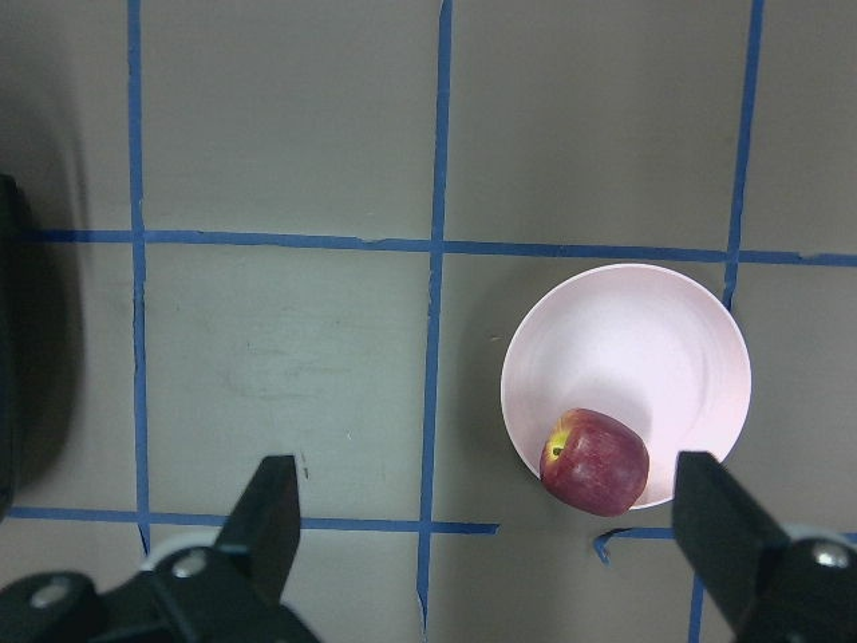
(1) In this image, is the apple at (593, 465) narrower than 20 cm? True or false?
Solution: True
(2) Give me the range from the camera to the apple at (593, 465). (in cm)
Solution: 44.8 cm
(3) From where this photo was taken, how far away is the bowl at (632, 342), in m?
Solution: 0.509 m
